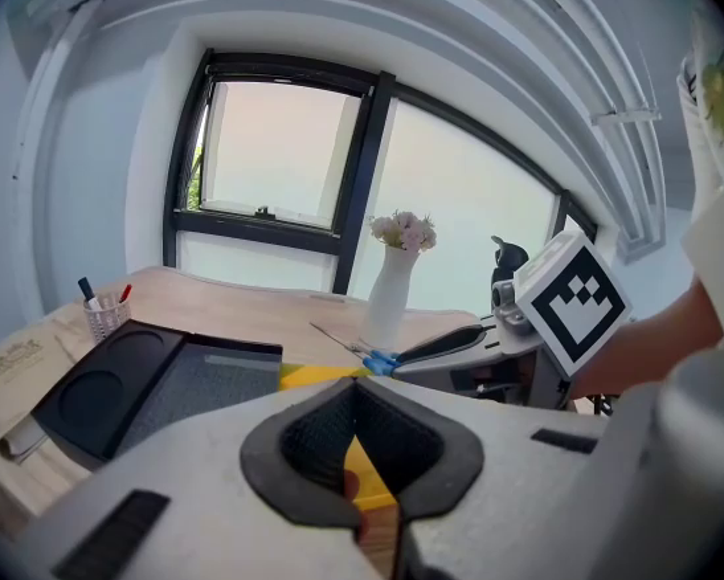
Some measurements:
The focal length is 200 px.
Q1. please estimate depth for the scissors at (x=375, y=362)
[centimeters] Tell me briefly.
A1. Close to 20.3 cm.

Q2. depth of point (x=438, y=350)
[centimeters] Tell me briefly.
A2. Roughly 20.3 cm.

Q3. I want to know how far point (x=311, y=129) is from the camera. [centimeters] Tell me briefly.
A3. Estimated at 84.9 cm.

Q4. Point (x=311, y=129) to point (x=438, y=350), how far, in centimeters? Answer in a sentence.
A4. They're about 116.5 cm apart.

